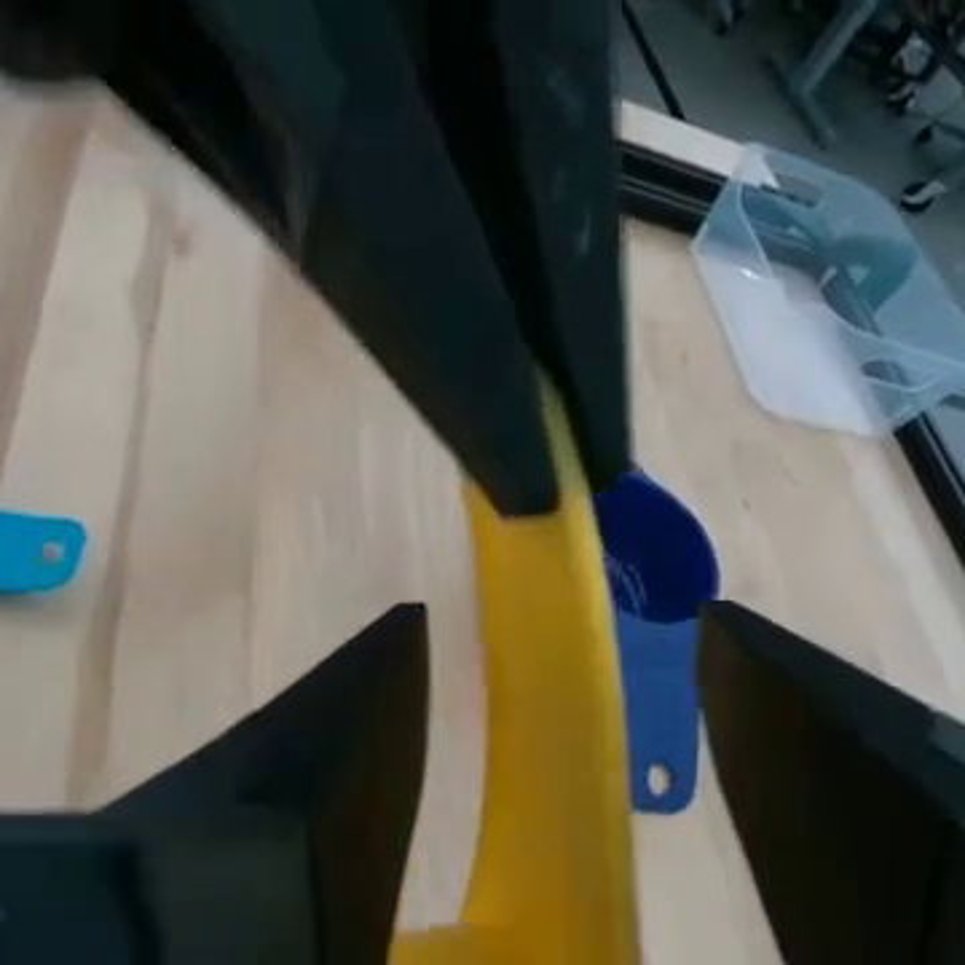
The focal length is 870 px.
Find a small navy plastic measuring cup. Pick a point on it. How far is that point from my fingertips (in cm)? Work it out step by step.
Where the fingertips would meet: at (558, 636), depth ≈ 10.9 cm
Small navy plastic measuring cup: at (660, 553), depth ≈ 35.5 cm
Ahead = object depth - fingertip depth = 35.5 - 10.9 = 24.6 cm
Right of the fingertips ≈ 6.6 cm
Down from the fingertips ≈ 0.8 cm
Straight-line distance = √(ahead² + right² + down²) = √(24.6² + 6.6² + 0.8²) = 25.5 cm
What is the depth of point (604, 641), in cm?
9.1
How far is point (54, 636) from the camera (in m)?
0.29
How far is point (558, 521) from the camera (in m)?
0.09
